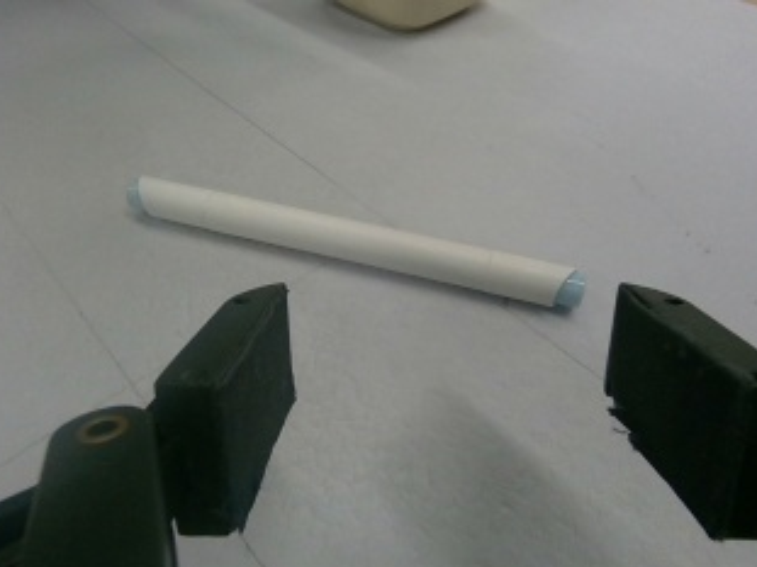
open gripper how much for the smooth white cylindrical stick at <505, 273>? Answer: roughly 0.012 meters
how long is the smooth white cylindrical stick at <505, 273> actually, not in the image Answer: roughly 0.146 meters
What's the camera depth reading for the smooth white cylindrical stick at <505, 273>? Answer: roughly 0.155 meters
